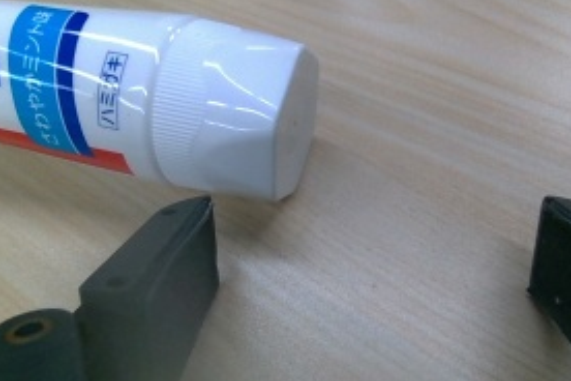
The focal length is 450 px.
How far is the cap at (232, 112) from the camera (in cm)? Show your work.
Real size ≈ 3.3 cm
Opposite edges: (217, 190), (249, 32)
Size in the image = √((249 − 217)² + (190 − 32)²) = 161 px
Distance from the camera = focal length × real size ÷ size in the image = 450 × 3.3 ÷ 161 = 9.2 cm
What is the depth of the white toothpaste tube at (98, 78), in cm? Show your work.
Real size ≈ 3.2 cm
Opposite edges: (82, 160), (113, 10)
Size in the image = √((113 − 82)² + (160 − 10)²) = 153 px
Distance from the camera = focal length × real size ÷ size in the image = 450 × 3.2 ÷ 153 = 9.4 cm
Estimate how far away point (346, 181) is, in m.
0.121
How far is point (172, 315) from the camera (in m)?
0.071
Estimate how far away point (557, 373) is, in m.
0.097
